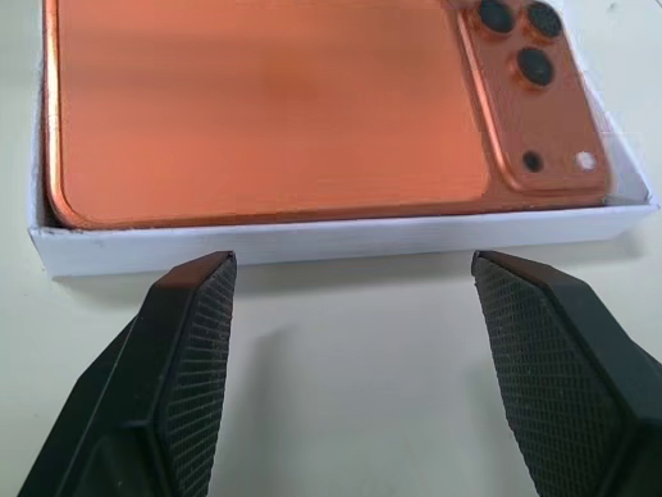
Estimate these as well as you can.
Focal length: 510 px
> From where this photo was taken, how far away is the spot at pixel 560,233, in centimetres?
The depth is 16.3 centimetres.
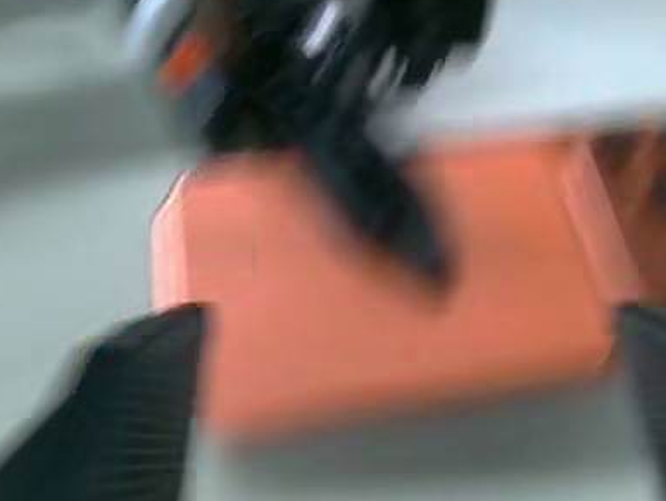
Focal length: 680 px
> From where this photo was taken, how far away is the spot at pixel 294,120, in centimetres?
The depth is 19.7 centimetres.
